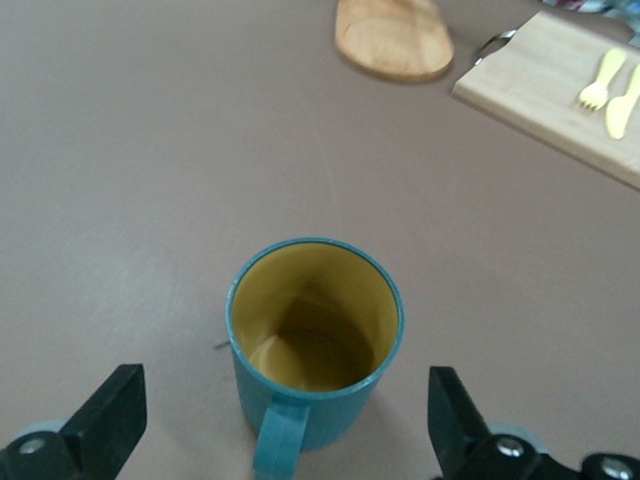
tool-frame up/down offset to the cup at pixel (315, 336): Down: 32 mm.
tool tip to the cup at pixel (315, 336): 152 mm.
